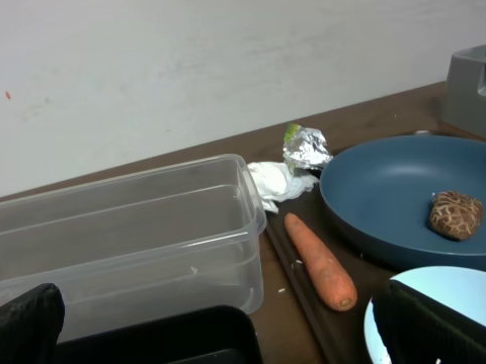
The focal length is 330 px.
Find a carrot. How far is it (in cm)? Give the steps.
Position in the image: (330, 277)
Edge pixels: (306, 269), (331, 253)
Apparent size = √((331 − 306)² + (269 − 253)²) = 30 px
Physical size ≈ 2.6 cm
Depth = focal length × physical size / apparent size = 330 × 2.6 / 30 = 28.6 cm
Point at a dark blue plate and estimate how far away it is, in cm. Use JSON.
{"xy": [382, 178], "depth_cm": 39.0}
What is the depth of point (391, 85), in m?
0.652
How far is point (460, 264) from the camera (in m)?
0.239
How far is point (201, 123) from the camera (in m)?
0.609
